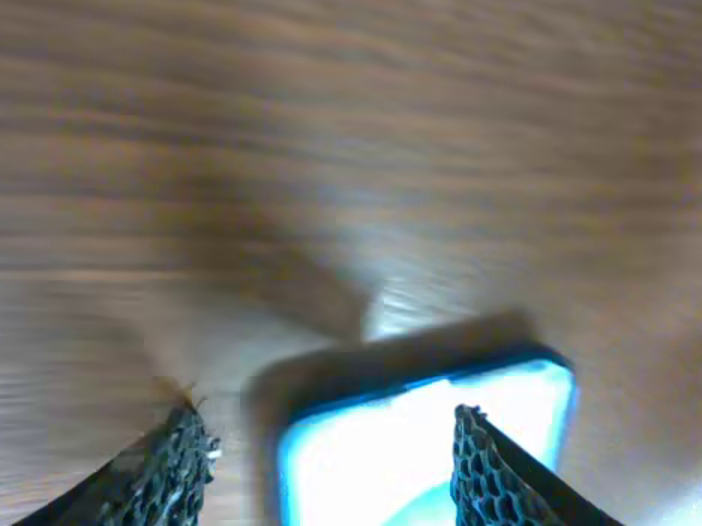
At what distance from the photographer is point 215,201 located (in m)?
0.084

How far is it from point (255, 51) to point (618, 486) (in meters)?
0.185

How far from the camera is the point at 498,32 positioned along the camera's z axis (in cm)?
9.6

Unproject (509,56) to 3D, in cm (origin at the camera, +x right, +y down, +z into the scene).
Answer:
(3.2, -4.2, 9.9)

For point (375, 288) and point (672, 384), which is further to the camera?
point (672, 384)

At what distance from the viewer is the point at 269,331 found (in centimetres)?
9.7

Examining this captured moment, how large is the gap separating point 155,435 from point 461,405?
64 mm

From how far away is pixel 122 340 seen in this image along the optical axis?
8.5cm

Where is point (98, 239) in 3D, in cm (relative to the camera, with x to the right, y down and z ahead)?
(-4.1, -0.4, 7.8)

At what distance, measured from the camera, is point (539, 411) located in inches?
4.80

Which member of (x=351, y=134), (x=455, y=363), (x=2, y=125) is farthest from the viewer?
(x=455, y=363)

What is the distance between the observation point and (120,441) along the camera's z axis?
91mm

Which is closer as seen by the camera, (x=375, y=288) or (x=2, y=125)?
(x=2, y=125)

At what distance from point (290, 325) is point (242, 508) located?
4.5cm

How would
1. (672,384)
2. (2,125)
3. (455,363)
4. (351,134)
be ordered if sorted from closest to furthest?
(2,125) → (351,134) → (455,363) → (672,384)

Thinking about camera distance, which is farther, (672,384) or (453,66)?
(672,384)

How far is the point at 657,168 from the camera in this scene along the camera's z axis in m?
0.127

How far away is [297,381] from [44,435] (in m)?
0.048

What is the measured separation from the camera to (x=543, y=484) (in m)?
0.066

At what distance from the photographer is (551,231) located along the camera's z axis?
119 mm

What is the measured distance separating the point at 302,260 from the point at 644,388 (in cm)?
13.0

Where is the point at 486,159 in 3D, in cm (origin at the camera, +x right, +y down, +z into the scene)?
(2.9, -2.2, 10.5)
